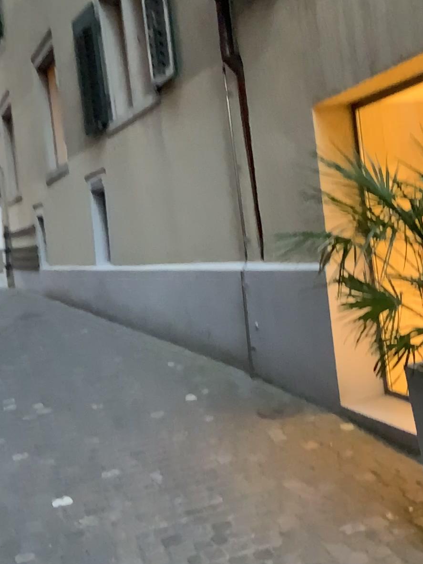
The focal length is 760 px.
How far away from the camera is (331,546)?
2.93m

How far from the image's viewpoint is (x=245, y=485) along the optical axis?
3593 millimetres

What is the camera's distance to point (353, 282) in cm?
268

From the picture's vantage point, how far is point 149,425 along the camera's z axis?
467 centimetres

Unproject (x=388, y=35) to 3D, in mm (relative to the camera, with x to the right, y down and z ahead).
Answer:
(839, -1167, 3532)

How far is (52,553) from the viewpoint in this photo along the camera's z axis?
10.3 ft

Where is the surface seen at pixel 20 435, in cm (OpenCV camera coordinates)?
(-116, 93, 471)

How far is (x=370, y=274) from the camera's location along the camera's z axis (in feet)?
8.59

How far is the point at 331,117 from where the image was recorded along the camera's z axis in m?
4.36

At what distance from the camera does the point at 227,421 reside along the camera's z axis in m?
4.61

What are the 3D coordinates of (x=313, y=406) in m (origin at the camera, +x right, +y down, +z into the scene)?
(0.63, 0.76, 4.74)

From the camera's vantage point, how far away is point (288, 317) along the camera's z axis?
16.0 feet
